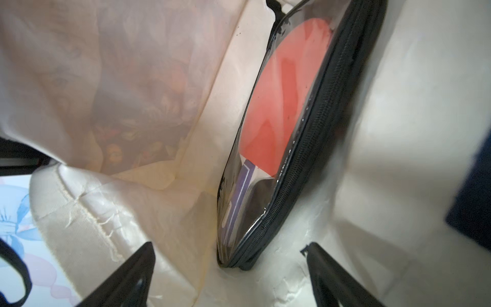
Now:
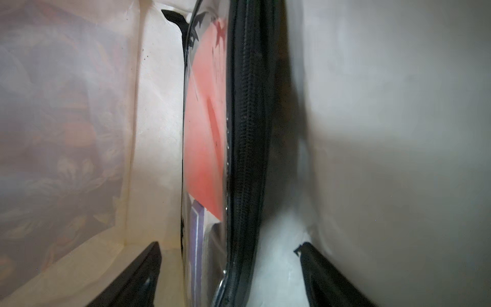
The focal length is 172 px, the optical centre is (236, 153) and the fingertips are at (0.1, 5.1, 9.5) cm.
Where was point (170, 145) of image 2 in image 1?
[232, 112]
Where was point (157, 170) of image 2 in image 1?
[215, 129]
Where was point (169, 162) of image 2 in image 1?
[227, 127]
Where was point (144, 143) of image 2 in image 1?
[213, 104]
